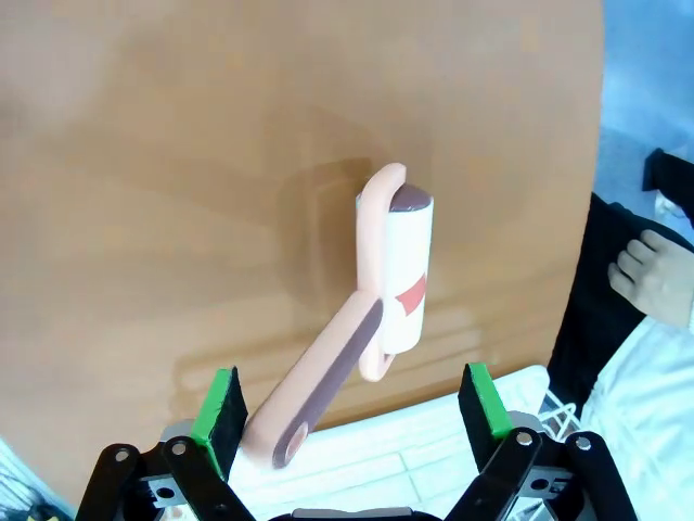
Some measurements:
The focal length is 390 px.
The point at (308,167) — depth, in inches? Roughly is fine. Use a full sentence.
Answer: From the viewpoint of this photo, the point at (308,167) is 9 in away.
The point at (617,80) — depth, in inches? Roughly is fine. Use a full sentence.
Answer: From the viewpoint of this photo, the point at (617,80) is 45 in away.
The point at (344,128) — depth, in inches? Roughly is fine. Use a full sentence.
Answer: From the viewpoint of this photo, the point at (344,128) is 8 in away.
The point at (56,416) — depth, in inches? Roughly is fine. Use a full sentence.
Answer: From the viewpoint of this photo, the point at (56,416) is 10 in away.
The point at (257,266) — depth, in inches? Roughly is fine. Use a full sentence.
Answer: From the viewpoint of this photo, the point at (257,266) is 9 in away.
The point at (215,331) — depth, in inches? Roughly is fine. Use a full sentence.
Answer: From the viewpoint of this photo, the point at (215,331) is 10 in away.
